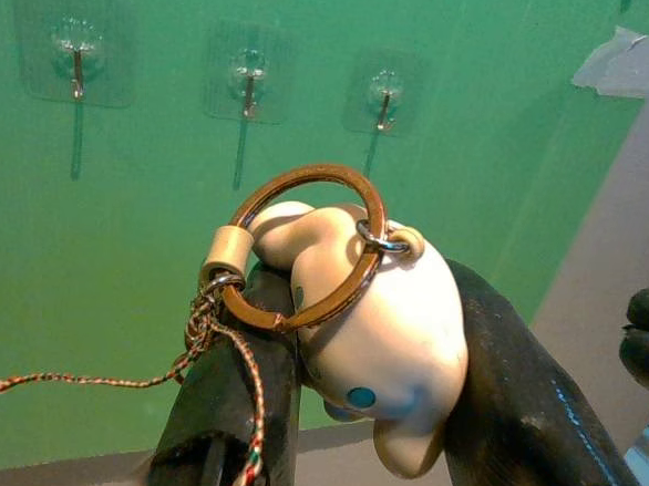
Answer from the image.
Please estimate how far point (463,352) lies from point (374,88). Report lengths in centimeters. Answer in JSON. -> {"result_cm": 26.3}
Between point (505,359) and point (134,171), which is further from where the shot was taken? Answer in JSON. -> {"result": "point (134,171)"}
Distance to point (374,88) exceeds distance to point (463,352) by how much (centimeters)? Answer in JSON. -> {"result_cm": 23.4}
Depth estimate for point (607,0), please. Report lengths in centimeters. Answer in JSON. -> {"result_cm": 31.9}
Let me know the depth of point (512,324). Report lengths in centimeters. Answer in JSON. -> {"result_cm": 7.0}
how far apart point (505,359) and point (607,0)
Report lengths in centimeters. Answer in JSON. -> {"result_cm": 36.5}
Point (508,306) is how far from the camera (centimeters)? Answer in JSON. -> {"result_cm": 7.5}
Measure how far point (508,306) and point (134,171) are from each other. Report lengths in centimeters. Answer in JSON. -> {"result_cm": 25.8}
